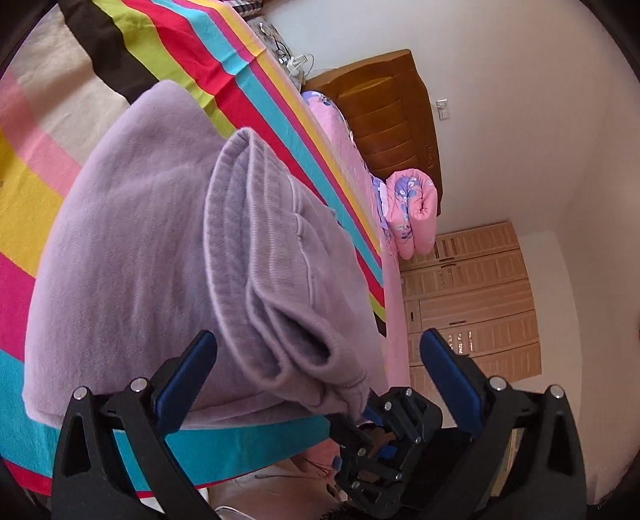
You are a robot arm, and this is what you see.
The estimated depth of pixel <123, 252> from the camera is 0.10 m.
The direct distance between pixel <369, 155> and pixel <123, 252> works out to 1.78 m.
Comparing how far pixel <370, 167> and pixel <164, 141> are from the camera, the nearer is pixel <164, 141>.
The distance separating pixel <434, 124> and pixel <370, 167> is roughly 0.61 m.
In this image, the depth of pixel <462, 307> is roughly 2.54 m.
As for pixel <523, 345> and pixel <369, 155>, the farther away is pixel <523, 345>.
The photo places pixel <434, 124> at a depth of 1.45 m.
